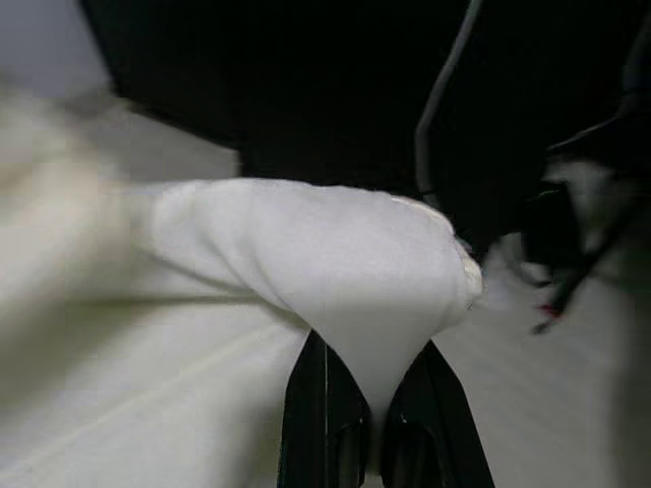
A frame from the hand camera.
camera depth of the spot at pixel x=162, y=214 = 10.1 cm
the spot at pixel x=165, y=331 camera range = 11.7 cm
camera range to the spot at pixel x=317, y=247 = 7.4 cm
Euclidean the spot at pixel x=502, y=244–the spot at pixel x=127, y=427 = 88.5 cm
range to the spot at pixel x=502, y=244 = 87.6 cm
the spot at pixel x=352, y=249 distance from viewpoint = 7.1 cm
the spot at pixel x=584, y=285 distance to camera = 90.9 cm
depth at the spot at pixel x=127, y=427 = 10.5 cm
